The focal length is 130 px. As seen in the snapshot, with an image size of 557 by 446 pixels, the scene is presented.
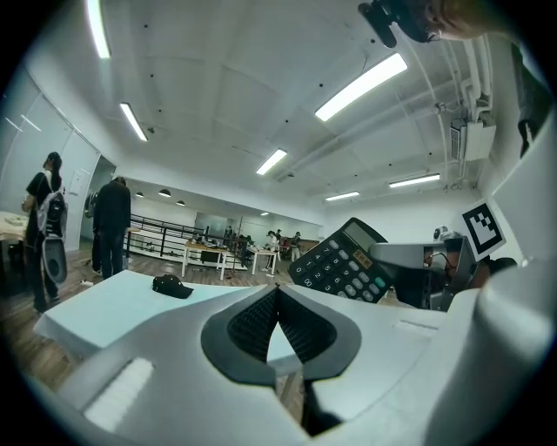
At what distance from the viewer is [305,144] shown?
9.706ft

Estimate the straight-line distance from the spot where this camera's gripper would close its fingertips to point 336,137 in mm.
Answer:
3182

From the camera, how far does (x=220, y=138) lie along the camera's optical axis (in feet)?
10.11

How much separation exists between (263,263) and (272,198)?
2.81 meters

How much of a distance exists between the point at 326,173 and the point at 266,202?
226.2 cm

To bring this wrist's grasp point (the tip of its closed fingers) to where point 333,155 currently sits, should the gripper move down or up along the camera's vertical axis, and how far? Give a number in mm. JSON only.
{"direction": "up", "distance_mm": 1740}

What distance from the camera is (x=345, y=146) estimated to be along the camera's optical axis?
2.63 m

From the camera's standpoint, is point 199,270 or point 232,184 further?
point 232,184

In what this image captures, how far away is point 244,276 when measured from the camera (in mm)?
3499

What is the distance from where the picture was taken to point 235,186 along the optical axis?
13.574ft

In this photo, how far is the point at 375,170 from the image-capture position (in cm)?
305.5

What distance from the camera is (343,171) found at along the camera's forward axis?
139.45 inches

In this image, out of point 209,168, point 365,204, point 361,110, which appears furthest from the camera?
point 365,204

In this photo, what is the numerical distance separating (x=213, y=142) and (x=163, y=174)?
1.79m

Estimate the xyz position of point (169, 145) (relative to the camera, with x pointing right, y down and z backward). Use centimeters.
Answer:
(-337.3, -232.0, -300.7)

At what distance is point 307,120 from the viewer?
227.6 cm

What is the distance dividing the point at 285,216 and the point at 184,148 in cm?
423.4

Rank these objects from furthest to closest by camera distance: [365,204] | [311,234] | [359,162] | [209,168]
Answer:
[311,234] → [365,204] → [209,168] → [359,162]

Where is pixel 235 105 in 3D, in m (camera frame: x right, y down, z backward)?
(-0.889, -2.359, -2.097)

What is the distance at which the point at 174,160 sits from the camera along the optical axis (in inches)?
124.05

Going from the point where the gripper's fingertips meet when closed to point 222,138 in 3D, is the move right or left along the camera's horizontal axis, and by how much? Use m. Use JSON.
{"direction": "left", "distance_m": 1.569}

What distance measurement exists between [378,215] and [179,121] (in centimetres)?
679.2

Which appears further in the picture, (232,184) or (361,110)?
(232,184)

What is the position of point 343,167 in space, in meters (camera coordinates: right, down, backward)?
(1.836, -1.531, -3.381)

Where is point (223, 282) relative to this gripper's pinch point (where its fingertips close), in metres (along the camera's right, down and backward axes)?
(-1.295, 1.369, -2.630)

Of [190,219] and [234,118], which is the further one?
[190,219]

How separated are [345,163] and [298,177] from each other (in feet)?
5.50
